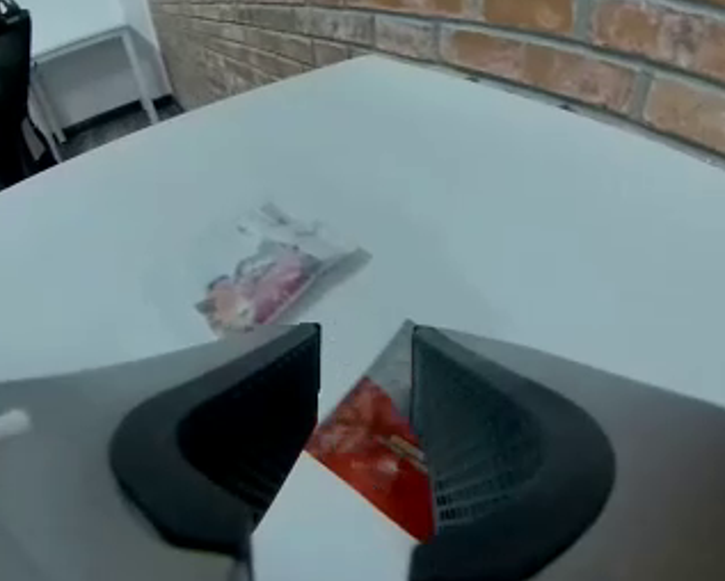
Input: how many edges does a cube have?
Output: twelve edges
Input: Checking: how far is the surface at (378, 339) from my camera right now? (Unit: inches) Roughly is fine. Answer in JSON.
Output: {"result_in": 6}
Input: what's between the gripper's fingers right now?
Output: a red packet with a clear-looking end is between the fingers.
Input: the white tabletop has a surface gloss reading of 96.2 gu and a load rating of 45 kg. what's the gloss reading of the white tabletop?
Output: the white tabletop's gloss reading is 96.2 gu.
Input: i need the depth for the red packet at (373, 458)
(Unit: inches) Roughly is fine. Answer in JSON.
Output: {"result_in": 5}
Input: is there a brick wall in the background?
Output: yes, there is
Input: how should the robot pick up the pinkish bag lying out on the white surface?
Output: pinch it gently by an edge
